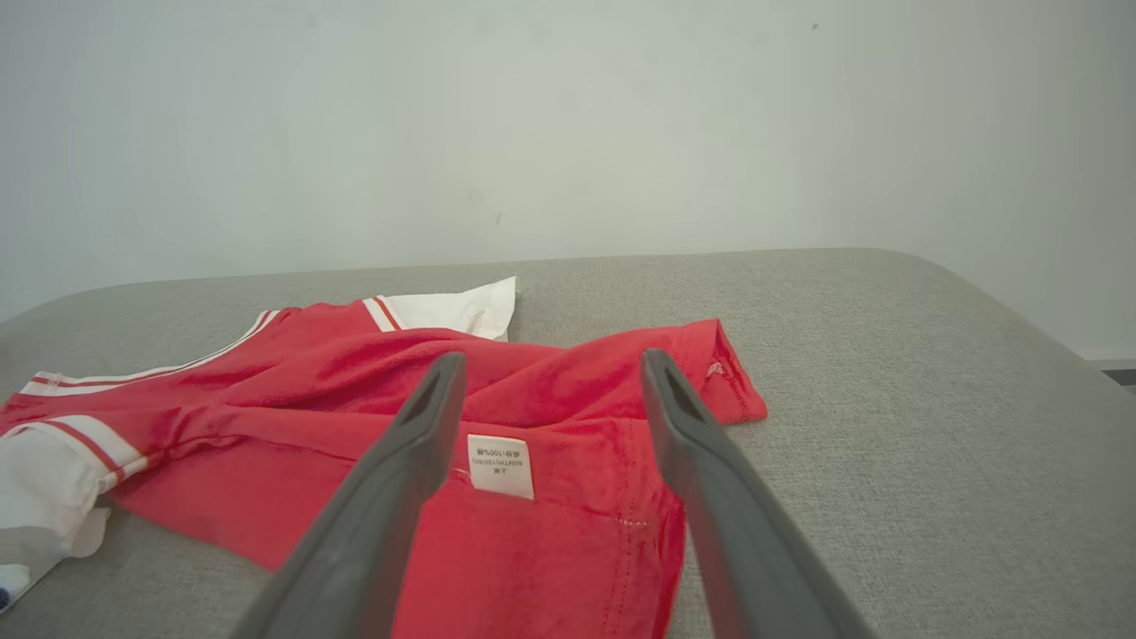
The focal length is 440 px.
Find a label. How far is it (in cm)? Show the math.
Position in the image: (502, 465)
Edge pixels: (469, 462), (530, 470)
Size in pixels = √((530 - 469)² + (470 - 462)²) = 62 px
Physical size ≈ 2.6 cm
Distance from the camera = focal length × physical size / size in pixels = 440 × 2.6 / 62 = 18.5 cm
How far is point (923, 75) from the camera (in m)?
0.496
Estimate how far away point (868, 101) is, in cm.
51.6
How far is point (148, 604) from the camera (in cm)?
18.3
